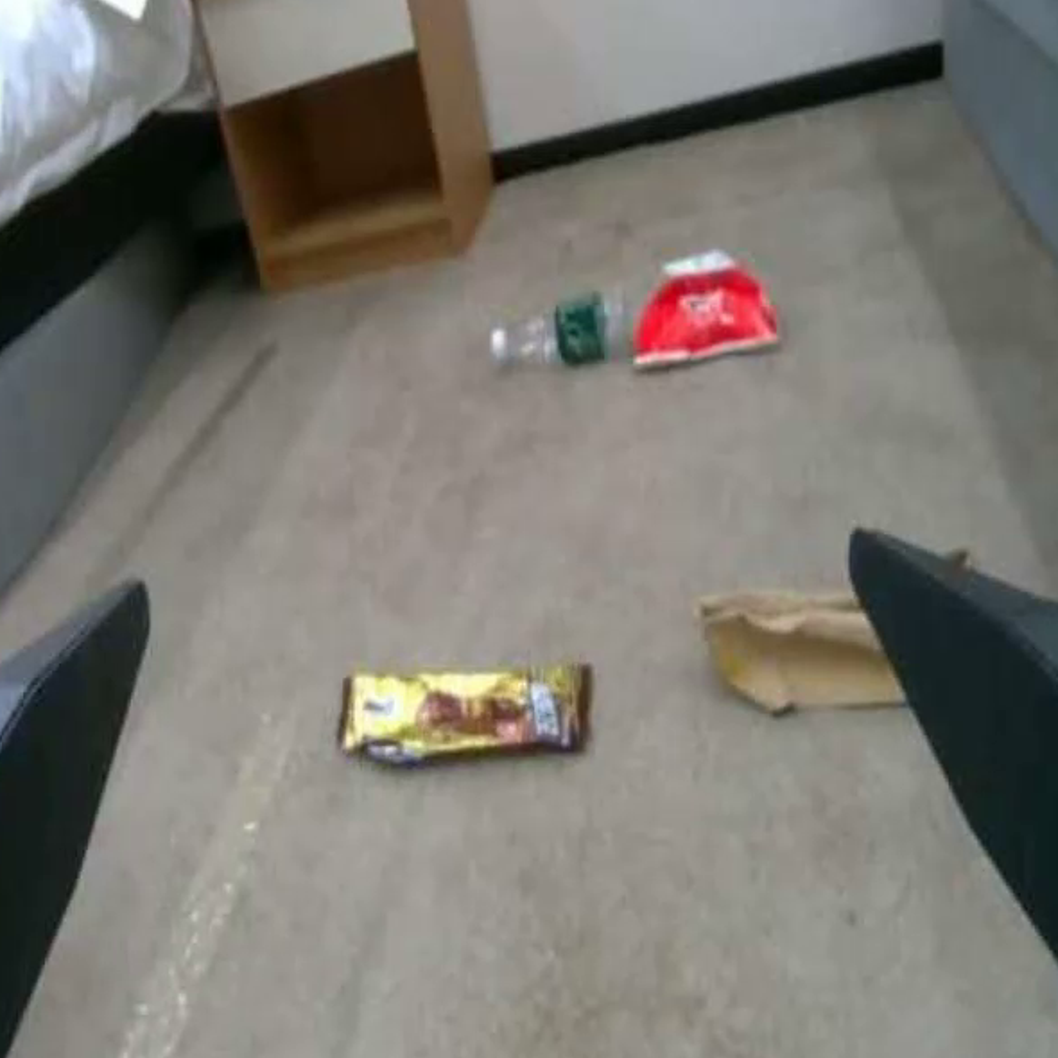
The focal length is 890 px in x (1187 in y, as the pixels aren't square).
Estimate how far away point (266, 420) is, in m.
1.276
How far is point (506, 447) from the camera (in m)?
1.027
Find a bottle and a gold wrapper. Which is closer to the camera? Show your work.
Bottle: pixel (590, 327), depth ≈ 109.7 cm
Gold wrapper: pixel (447, 712), depth ≈ 71.0 cm
Compare the depths: 71.0 < 109.7
Answer: gold wrapper
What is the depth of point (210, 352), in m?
1.545
